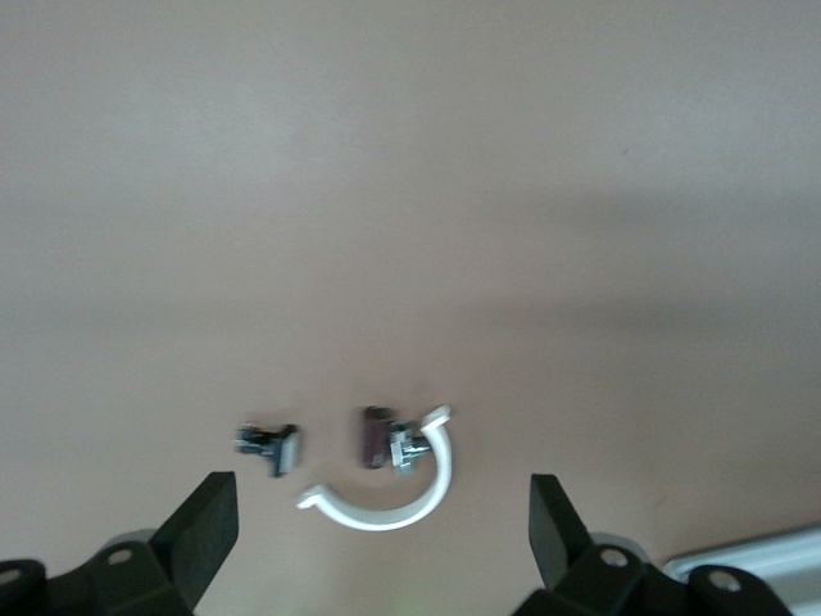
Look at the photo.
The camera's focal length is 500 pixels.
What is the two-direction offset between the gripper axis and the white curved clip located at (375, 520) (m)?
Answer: left 0.035, down 0.208
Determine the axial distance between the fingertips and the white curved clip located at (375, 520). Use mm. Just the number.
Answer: 385
